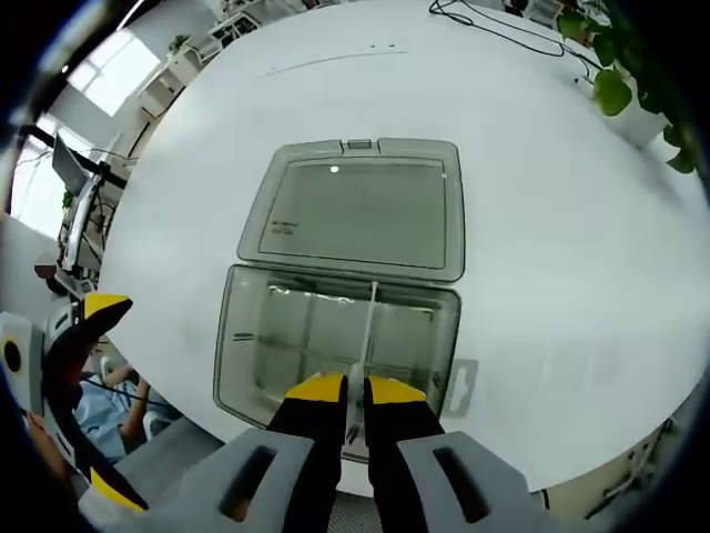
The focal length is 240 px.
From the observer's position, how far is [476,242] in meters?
0.17

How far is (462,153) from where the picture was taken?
0.18 m

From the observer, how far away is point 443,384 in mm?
112

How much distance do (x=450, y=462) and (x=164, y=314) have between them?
1.088ft

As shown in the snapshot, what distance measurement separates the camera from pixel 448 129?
7.60 inches

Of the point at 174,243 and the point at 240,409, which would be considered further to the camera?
the point at 174,243

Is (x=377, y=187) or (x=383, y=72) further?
(x=383, y=72)

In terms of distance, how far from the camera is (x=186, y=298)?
0.728 ft

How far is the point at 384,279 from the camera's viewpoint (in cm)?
13.5

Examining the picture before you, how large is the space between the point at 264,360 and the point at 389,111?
280 millimetres

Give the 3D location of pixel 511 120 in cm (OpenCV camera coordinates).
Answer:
(17.6, -17.1, 18.0)

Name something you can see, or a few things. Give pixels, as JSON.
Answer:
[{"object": "thin clear divider", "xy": [367, 322]}]

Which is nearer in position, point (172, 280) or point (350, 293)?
point (350, 293)

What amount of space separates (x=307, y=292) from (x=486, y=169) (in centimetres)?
19.3

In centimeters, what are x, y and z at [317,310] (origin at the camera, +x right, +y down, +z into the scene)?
(-3.0, 3.1, 18.2)

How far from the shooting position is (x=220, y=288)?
21.1 centimetres

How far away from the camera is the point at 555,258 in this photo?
0.480ft

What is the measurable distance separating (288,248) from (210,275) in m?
0.12
